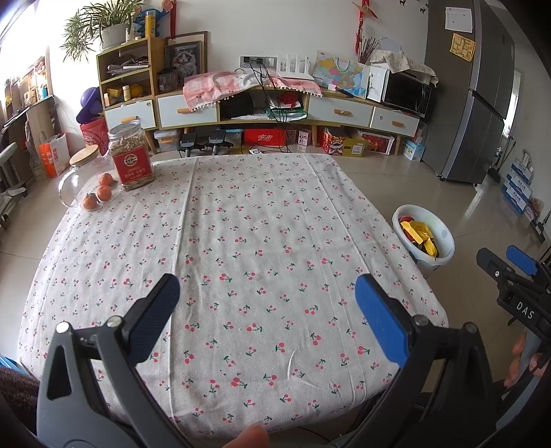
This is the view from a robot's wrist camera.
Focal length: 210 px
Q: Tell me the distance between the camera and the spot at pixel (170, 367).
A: 18.5 cm.
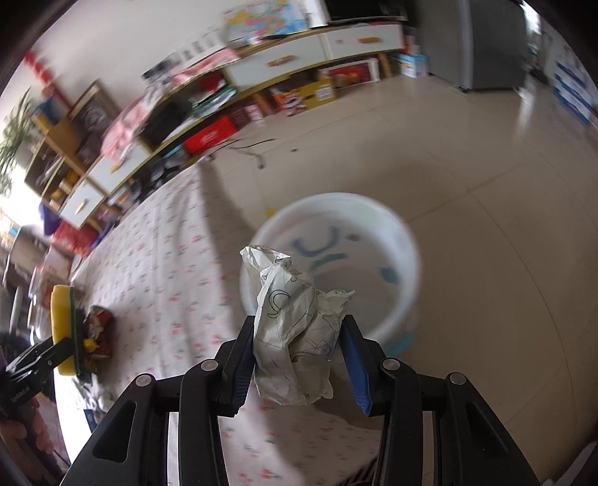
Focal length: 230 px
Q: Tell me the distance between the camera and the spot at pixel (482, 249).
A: 46.4 cm.
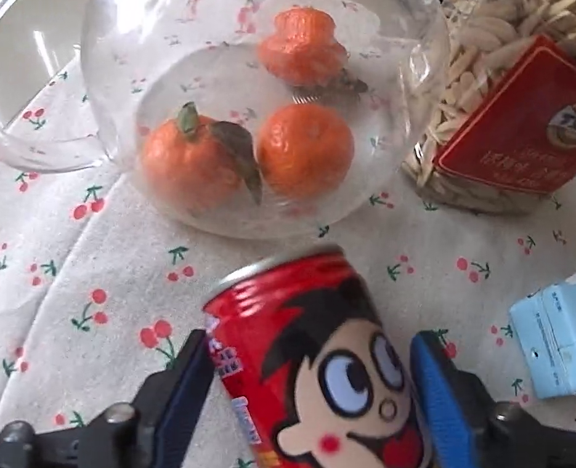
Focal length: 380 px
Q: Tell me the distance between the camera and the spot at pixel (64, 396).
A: 10.7 cm.
